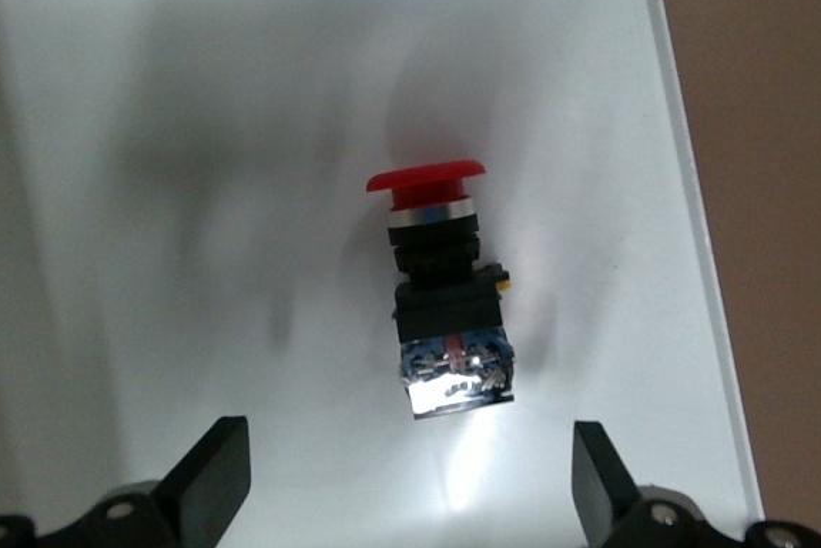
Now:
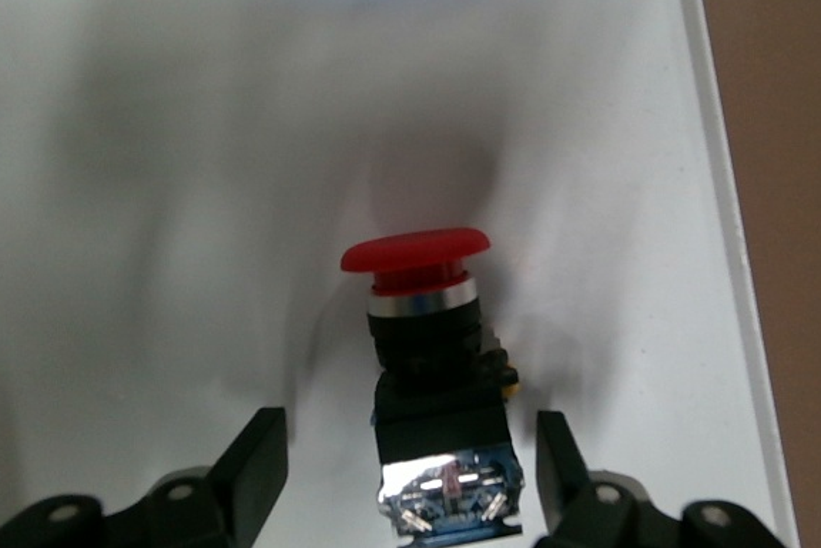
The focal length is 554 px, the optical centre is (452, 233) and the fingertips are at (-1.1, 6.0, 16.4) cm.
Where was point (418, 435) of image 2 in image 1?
[430, 320]
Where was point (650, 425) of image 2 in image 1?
[622, 330]
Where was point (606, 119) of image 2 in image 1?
[580, 74]
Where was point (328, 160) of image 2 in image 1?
[350, 111]
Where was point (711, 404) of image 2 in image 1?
[674, 311]
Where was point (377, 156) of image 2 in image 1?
[390, 106]
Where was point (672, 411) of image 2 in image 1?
[640, 318]
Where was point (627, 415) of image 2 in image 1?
[603, 322]
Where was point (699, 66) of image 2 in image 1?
[657, 29]
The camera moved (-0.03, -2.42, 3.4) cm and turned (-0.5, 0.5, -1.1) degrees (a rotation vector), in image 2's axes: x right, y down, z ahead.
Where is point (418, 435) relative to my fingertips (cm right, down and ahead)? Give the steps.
Match in image 1: (430, 320)
Lens distortion: small
Corrected for the turn = (430, 320) rotated by (0.5, -0.5, 1.1) degrees = (424, 315)
Shift in y = 315 - 435 = -120 px
Pixels from centre = 315 - 233 = 82 px
Depth = (focal length · move down - pixels from centre · move ahead) / shift = (554 · (-2.42) - 82 · 3.4) / (-120) = (-1340.68 - 278.8) / (-120) = -1619.48 / (-120) = 13.5 cm
Right of the camera = (x - centre x) · depth / focal length = (418 - 452) · 13.5 / 554 = -0.8 cm
Down from the camera = (y - centre y) · depth / focal length = (435 - 233) · 13.5 / 554 = 4.9 cm
Offset = (right, down, depth) - fingertips = (-0.8, 4.9, 13.5) - (-1.1, 6.0, 16.4) = (0.3, -1.1, -2.9) cm
Between the fingers? maybe
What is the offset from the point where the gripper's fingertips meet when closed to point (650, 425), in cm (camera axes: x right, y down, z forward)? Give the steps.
Match in image 1: (622, 330)
Lens distortion: small
Corrected for the turn = (622, 330) rotated by (0.5, -0.5, 1.1) degrees = (615, 328)
Shift in y = 328 - 425 = -97 px
Pixels from centre = 328 - 233 = 95 px
Depth = (focal length · move down - pixels from centre · move ahead) / shift = (554 · (-2.42) - 95 · 3.4) / (-97) = (-1340.68 - 323) / (-97) = -1663.68 / (-97) = 17.2 cm
Right of the camera = (x - centre x) · depth / focal length = (650 - 452) · 17.2 / 554 = 6.1 cm
Down from the camera = (y - centre y) · depth / focal length = (425 - 233) · 17.2 / 554 = 6.0 cm
Offset = (right, down, depth) - fingertips = (6.1, 6.0, 17.2) - (-1.1, 6.0, 16.4) = (7.2, 0.0, 0.8) cm
Between the fingers? no
